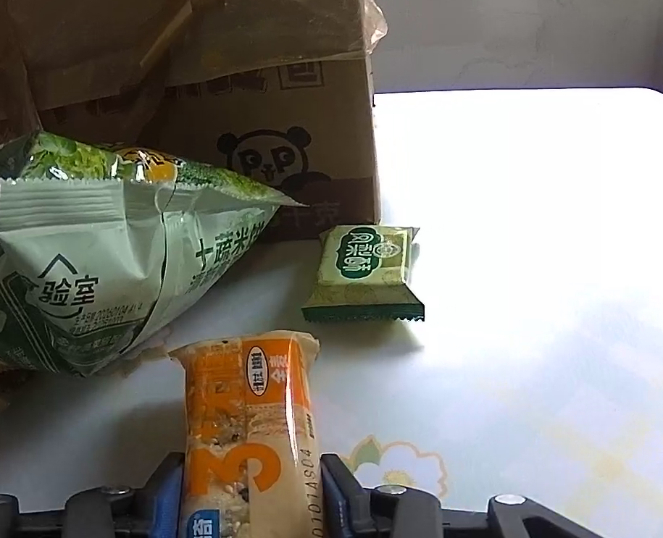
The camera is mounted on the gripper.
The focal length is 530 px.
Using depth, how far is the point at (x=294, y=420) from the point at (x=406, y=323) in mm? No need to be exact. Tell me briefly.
Looks like 116 millimeters.
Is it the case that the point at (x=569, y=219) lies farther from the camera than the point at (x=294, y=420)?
yes
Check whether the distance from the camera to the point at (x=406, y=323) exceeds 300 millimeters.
no
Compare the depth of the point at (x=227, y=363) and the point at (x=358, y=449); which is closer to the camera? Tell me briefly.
The point at (x=227, y=363) is closer.
